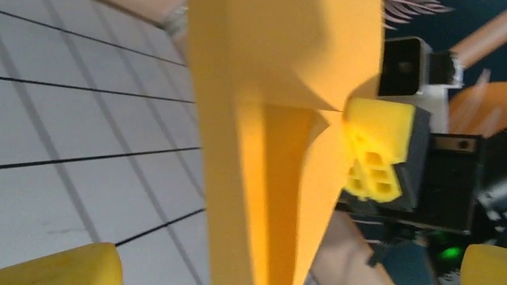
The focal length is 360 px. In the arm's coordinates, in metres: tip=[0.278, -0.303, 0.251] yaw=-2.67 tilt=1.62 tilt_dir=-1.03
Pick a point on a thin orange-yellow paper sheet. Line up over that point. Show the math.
Thin orange-yellow paper sheet: pixel (284, 7)
Going straight down, the gripper lands: below the picture
Error right in the picture: about -0.050 m
Error up in the picture: about 0.066 m
Picture right, in the arm's axes = (cos(yaw), sin(yaw)) = (cos(-2.67), sin(-2.67)) = (-0.891, -0.454)
Picture up, in the arm's axes = (-sin(yaw), cos(yaw)) = (0.454, -0.891)
Move = error right * picture right + error up * picture up = -0.050 * (-0.891, -0.454) + 0.066 * (0.454, -0.891) = (0.075, -0.036) m
Target = tip + move = (0.278, -0.303) + (0.075, -0.036) = (0.353, -0.339) m
Length of the move = sqrt(0.075^2 + (-0.036)^2) = 0.083 m
Already lined up (within 0.02 m)? 0.083 >= 0.02, so no
